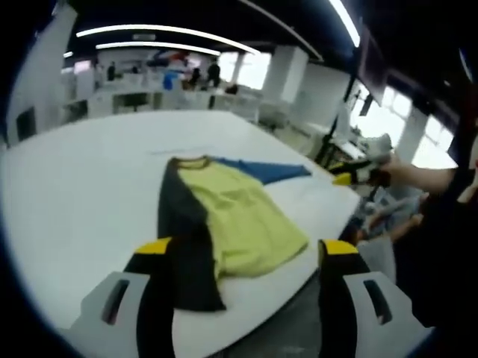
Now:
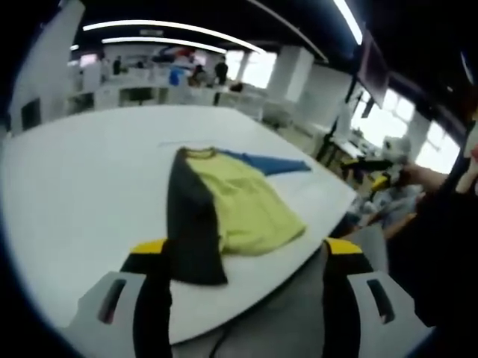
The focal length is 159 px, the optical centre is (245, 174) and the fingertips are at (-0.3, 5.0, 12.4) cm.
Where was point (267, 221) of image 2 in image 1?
[266, 237]
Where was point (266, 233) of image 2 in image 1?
[264, 251]
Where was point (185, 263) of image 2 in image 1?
[180, 288]
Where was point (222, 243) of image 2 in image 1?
[218, 268]
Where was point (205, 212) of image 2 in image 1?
[198, 231]
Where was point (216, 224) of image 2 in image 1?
[210, 246]
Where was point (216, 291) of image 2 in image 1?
[214, 318]
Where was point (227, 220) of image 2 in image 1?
[222, 239]
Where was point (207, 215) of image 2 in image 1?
[200, 235]
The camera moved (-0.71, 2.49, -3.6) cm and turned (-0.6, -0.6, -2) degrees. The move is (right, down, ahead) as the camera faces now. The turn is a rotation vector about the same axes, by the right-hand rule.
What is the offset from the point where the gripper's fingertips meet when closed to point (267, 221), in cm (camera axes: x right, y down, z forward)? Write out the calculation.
Match in image 1: (266, 237)
Lens distortion: too large to triangulate
Estimated depth ≈ 36.8 cm
Right of the camera ≈ 5.4 cm
Down from the camera ≈ 11.5 cm
Offset = (right, down, depth) − fingertips = (5.4, 11.5, 36.8) − (-0.3, 5.0, 12.4) = (5.7, 6.5, 24.4) cm
Between the fingers? no
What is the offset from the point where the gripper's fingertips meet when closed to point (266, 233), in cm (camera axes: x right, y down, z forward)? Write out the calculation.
Match in image 1: (264, 251)
Lens distortion: too large to triangulate
Estimated depth ≈ 33.6 cm
Right of the camera ≈ 4.6 cm
Down from the camera ≈ 13.4 cm
Offset = (right, down, depth) − fingertips = (4.6, 13.4, 33.6) − (-0.3, 5.0, 12.4) = (4.9, 8.4, 21.2) cm
Between the fingers? no
